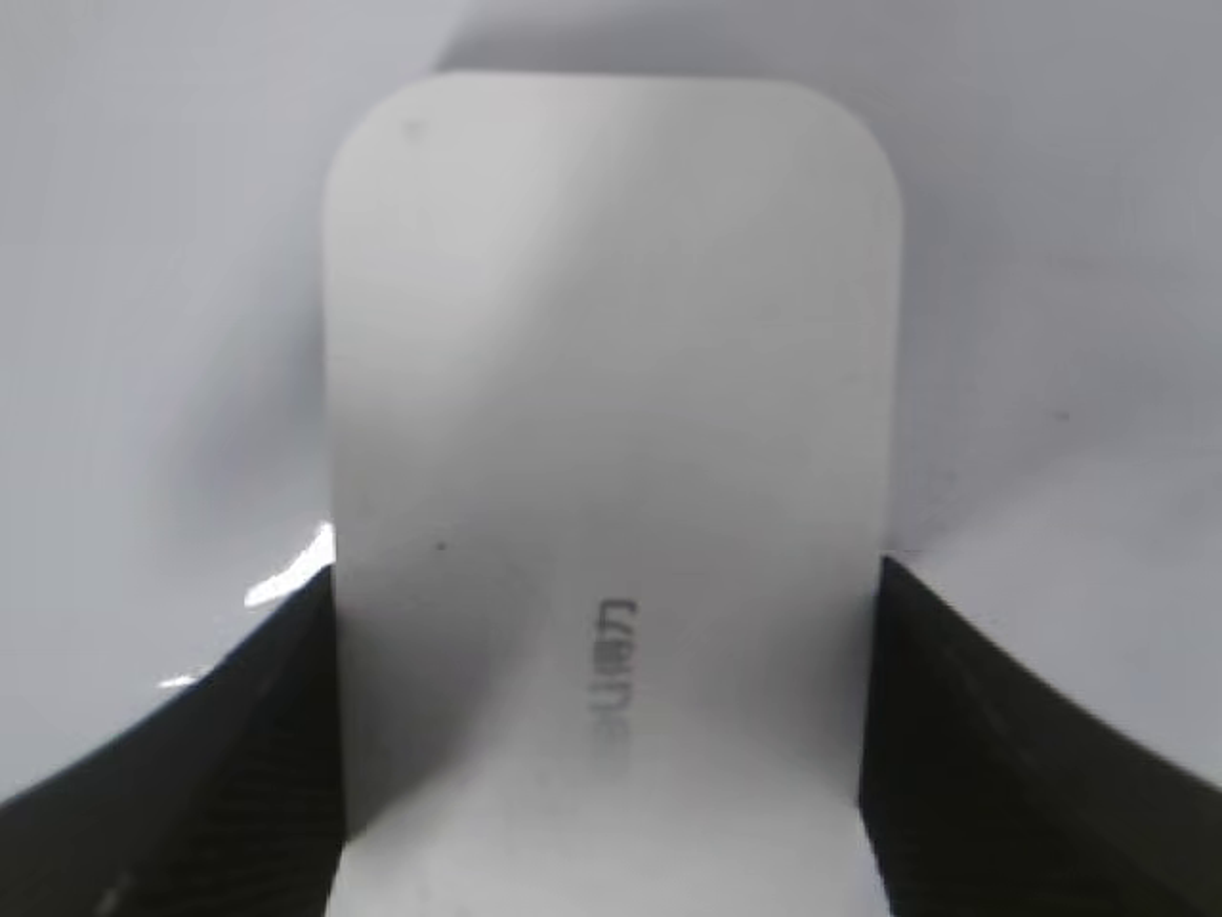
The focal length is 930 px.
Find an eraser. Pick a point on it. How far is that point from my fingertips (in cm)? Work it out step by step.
Where the fingertips would meet: pixel (606, 620), depth ~ 12.1 cm
Eraser: pixel (611, 440), depth ~ 10.4 cm
Forward = object depth - fingertip depth = 10.4 - 12.1 = -1.7 cm
Right of the fingertips ~ 0.1 cm
Down from the fingertips ~ -2.4 cm
Total distance = sqrt(forward**2 + right**2 + down**2) = sqrt((-1.7)**2 + 0.1**2 + (-2.4)**2) = 2.9 cm
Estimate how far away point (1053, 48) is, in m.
0.13
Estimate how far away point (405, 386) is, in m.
0.10
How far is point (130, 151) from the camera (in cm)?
12.7
